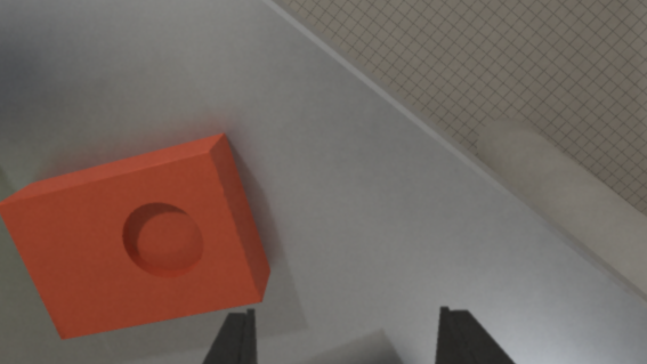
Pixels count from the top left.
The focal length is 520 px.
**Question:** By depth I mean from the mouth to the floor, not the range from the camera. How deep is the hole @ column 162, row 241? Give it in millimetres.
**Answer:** 6

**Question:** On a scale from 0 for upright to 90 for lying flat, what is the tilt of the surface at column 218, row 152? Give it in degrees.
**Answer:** 0

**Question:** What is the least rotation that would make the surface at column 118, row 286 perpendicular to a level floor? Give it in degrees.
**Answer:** 90

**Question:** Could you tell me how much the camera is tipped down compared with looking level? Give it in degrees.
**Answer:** 69

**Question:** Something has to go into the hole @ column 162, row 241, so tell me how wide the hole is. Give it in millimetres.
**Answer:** 32

